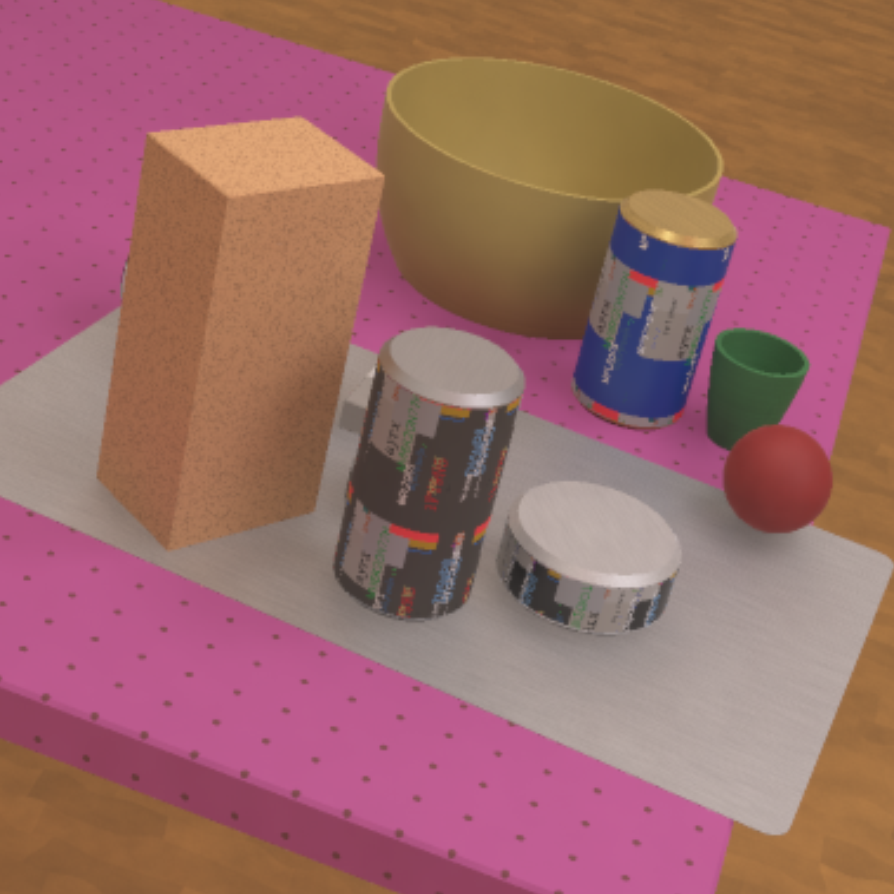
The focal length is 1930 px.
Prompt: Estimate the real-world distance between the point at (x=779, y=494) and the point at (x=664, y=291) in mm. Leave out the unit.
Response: 130

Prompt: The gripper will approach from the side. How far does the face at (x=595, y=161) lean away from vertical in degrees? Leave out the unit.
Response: 12

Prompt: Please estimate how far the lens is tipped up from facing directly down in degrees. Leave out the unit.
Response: 59

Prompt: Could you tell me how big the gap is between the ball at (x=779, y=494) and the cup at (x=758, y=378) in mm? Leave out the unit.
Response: 35

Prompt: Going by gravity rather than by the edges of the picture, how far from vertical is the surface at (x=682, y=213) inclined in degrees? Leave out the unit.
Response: 90

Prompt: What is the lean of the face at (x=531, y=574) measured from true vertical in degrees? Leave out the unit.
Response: 1

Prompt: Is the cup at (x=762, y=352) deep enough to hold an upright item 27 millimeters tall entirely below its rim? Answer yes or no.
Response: yes

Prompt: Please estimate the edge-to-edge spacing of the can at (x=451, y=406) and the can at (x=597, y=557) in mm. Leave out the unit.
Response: 15

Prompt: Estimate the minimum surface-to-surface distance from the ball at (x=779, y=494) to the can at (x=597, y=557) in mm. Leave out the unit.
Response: 65

